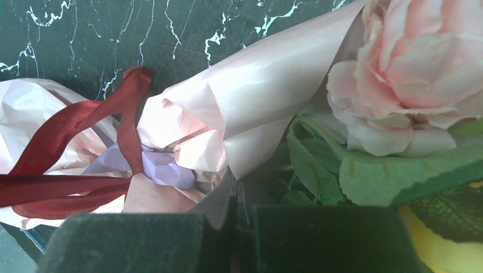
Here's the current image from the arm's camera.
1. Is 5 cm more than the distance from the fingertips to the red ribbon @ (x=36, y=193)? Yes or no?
No
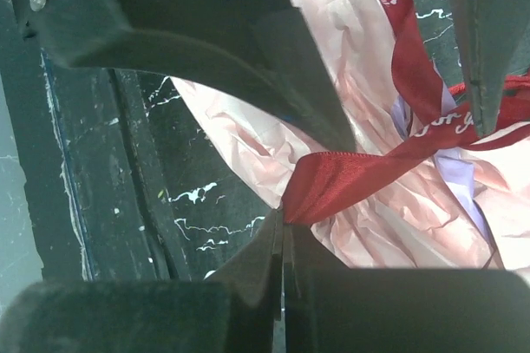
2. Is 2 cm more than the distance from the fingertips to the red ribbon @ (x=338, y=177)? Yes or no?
No
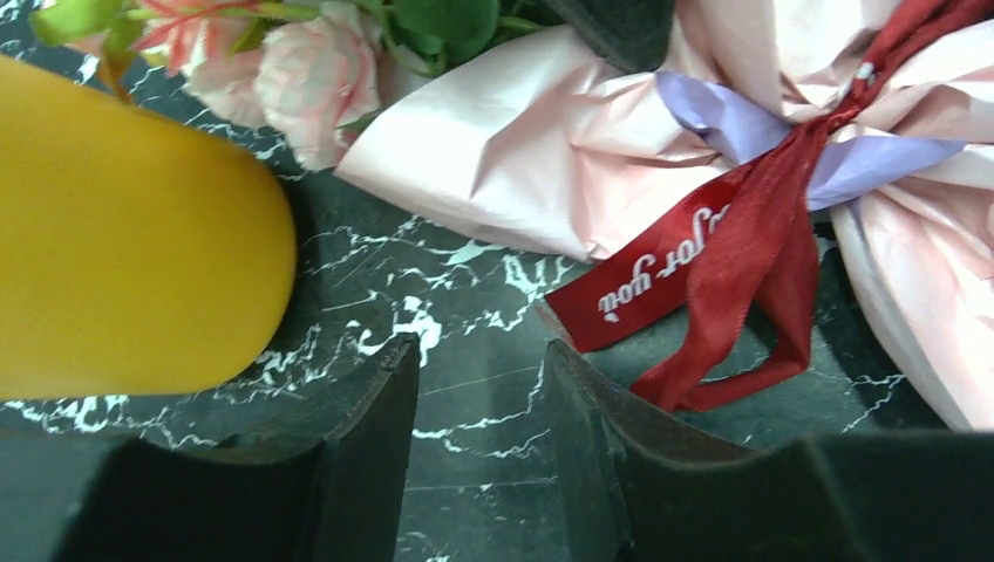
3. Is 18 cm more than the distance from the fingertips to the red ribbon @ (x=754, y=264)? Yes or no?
Yes
